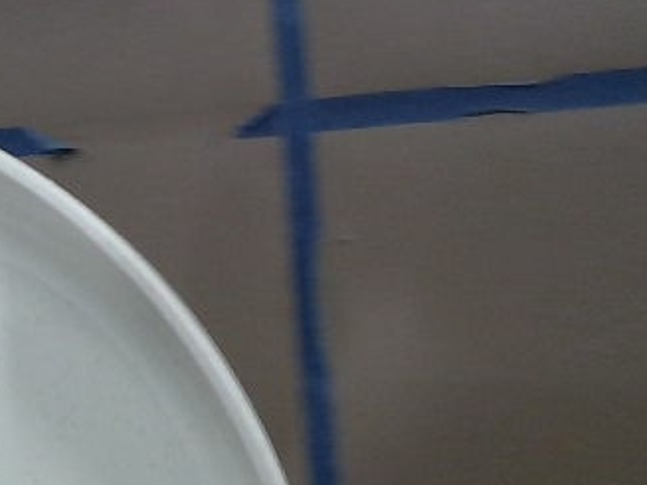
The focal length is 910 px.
Could you estimate how far pixel 78,105 is from the camera? [millimetres]

roughly 289 mm

Please tell me the depth of pixel 285,115 as seen from the camera. [millimetres]

roughly 276 mm

Estimate, in the real 3D scene, the distance from pixel 392,70 to pixel 469,383. [millimetres]

roughly 94 mm

How far off is pixel 242,208 from whoever took this picture? [millimetres]

roughly 280 mm

How far from the camera would you say pixel 545,424 is? [millimetres]

roughly 267 mm

Tell me the distance from the viewpoint to pixel 392,70. [millimetres]

roughly 270 mm

